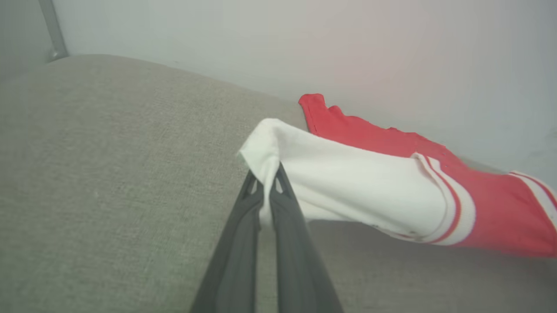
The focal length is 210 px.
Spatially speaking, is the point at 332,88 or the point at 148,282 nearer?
the point at 148,282

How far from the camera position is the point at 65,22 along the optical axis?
17.91 inches

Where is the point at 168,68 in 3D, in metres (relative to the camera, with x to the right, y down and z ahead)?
(-0.177, -0.135, 0.347)

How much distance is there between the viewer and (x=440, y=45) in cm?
45.4

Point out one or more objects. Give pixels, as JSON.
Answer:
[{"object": "sleeve", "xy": [356, 182]}]

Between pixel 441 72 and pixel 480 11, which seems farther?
pixel 441 72

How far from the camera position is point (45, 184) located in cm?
15.6

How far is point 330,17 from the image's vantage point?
432mm

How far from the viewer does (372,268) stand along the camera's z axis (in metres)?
0.18

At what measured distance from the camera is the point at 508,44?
44.1 centimetres

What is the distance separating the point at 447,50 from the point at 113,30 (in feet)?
2.46

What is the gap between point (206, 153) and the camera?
22.3 cm

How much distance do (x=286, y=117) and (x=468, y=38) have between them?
0.46 metres

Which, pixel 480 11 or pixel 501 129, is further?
pixel 501 129

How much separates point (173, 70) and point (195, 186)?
0.798 ft

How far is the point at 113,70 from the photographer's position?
0.977 feet

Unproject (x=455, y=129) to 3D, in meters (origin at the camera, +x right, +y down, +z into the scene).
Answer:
(0.508, -0.059, 0.591)

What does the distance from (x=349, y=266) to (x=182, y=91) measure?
0.967ft
